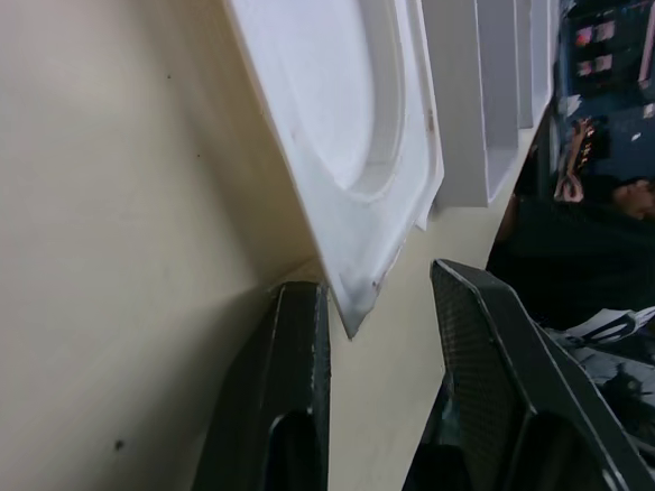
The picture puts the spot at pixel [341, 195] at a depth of 0.098 meters.
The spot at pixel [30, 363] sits 0.059 meters from the camera.
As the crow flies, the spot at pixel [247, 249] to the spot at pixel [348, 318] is 0.030 meters.
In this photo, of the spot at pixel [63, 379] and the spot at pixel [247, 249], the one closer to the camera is the spot at pixel [63, 379].
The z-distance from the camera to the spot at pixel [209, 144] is 0.078 meters.
